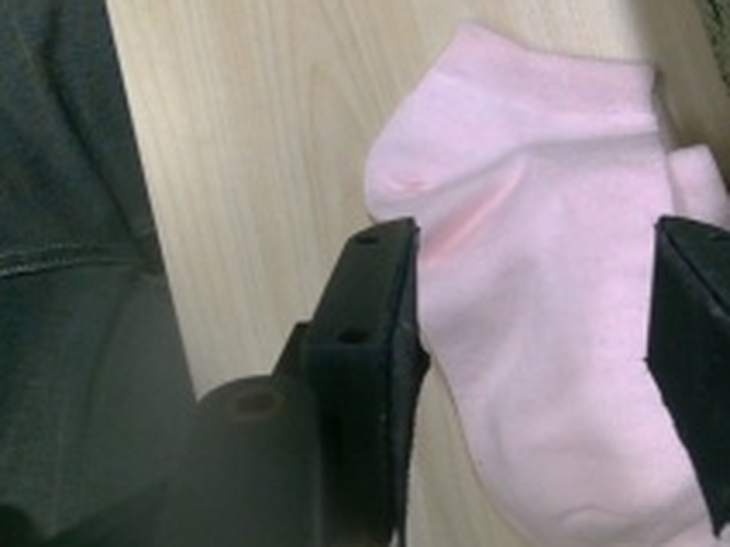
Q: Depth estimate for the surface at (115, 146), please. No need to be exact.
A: Estimated at 38 centimetres.
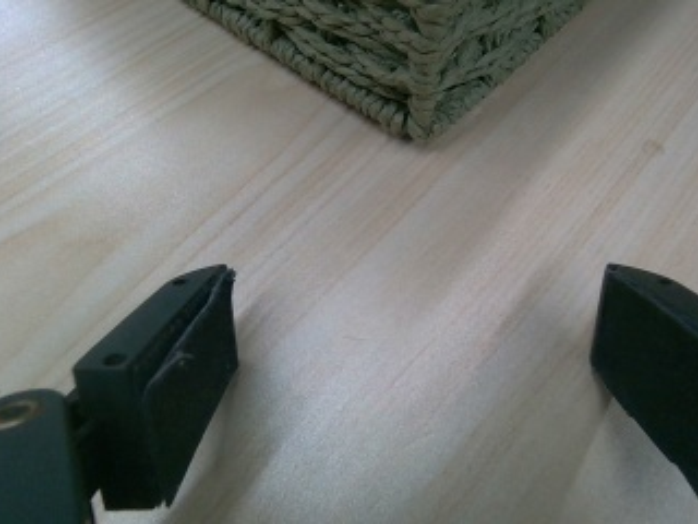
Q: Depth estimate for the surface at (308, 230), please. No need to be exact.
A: Estimated at 12 centimetres.
